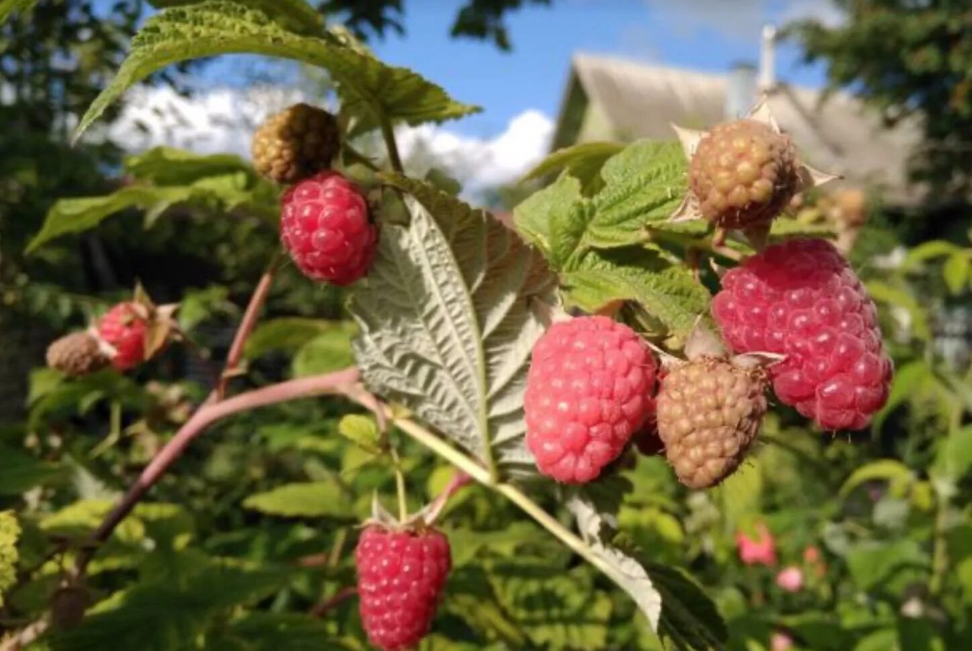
Along the viewing direction, how far away is the raspberry @ <809, 330>? Answer: ~223 millimetres
Along the viewing direction, how far away is the spot at <526, 219>? Answer: ~253 millimetres
Along the viewing direction, how far away is the pink stem @ <201, 427>? Answer: ~282 millimetres
Along the viewing direction, how far away is the thorny stem @ <247, 323>? Answer: ~298 millimetres
Along the viewing direction, how far away is the fruit stem @ <399, 485>? Answer: ~279 millimetres
Along the viewing direction, how far away is the green leaf @ <455, 323>? Answer: ~252 millimetres
So how far away from us is the spot at <440, 264> in this picture? Answer: ~245 millimetres
For this image, determine the depth of the spot at <448, 236>. Answer: ~242 millimetres
